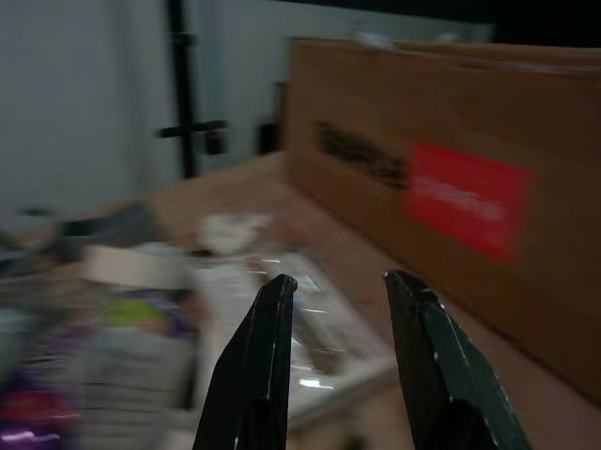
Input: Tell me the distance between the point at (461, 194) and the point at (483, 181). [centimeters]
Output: 2.1 cm
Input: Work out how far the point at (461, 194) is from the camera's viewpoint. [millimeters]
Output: 287 mm
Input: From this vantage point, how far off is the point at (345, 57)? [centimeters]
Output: 37.3 cm
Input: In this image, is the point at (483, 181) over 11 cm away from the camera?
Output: yes
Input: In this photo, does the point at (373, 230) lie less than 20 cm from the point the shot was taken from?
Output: no
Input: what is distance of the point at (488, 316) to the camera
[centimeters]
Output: 29.0 cm
